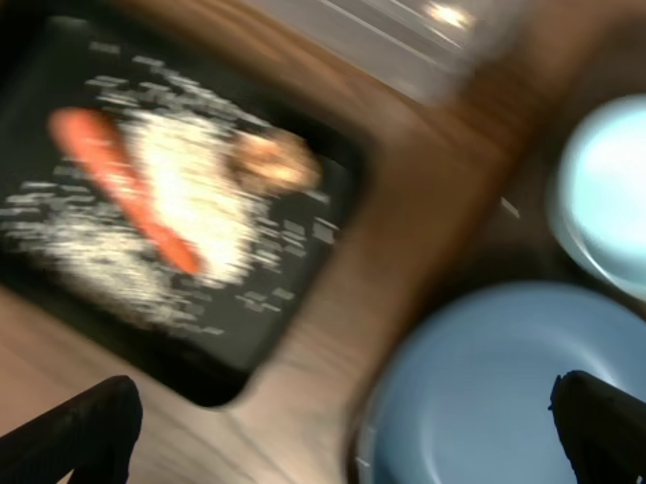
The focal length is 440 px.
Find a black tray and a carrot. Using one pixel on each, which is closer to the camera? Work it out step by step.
Black tray: at (53, 43), depth ≈ 31.1 cm
Carrot: at (85, 135), depth ≈ 28.1 cm
Compare the depths: 28.1 < 31.1
Closer: carrot
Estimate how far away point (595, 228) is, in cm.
30.5
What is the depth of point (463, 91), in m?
0.32
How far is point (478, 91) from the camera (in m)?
0.32
